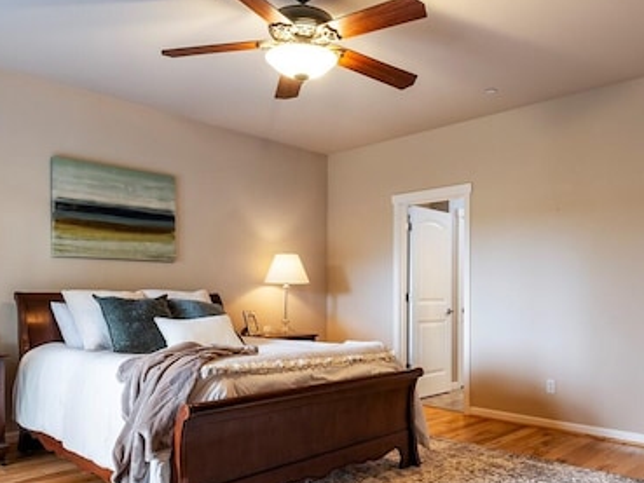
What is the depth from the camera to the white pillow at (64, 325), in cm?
394.5
